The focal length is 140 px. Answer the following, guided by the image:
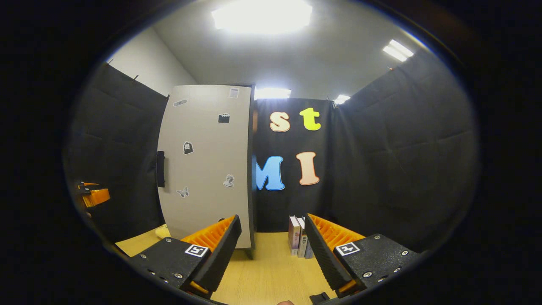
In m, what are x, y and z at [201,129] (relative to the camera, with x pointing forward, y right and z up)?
(0.492, -0.289, 0.121)

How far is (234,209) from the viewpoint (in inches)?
18.60

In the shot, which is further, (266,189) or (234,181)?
(266,189)

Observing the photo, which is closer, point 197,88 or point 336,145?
point 197,88

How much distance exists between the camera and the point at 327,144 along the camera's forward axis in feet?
3.74

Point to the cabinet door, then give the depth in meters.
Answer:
(205,165), 0.480 meters

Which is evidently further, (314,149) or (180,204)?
(314,149)

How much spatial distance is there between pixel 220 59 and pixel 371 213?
120.70 inches

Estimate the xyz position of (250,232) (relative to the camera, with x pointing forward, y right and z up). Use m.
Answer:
(0.460, -0.086, -0.354)

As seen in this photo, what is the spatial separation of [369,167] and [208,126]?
928 mm

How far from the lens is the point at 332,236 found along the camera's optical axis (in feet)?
0.30

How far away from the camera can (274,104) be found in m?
1.27

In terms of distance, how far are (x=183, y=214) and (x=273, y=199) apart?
71.9cm

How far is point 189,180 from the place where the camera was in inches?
18.12

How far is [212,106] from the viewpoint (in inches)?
19.99

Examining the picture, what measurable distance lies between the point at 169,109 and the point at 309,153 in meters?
1.07

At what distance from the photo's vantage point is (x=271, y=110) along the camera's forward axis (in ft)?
4.08

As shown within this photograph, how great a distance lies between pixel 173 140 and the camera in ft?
1.52
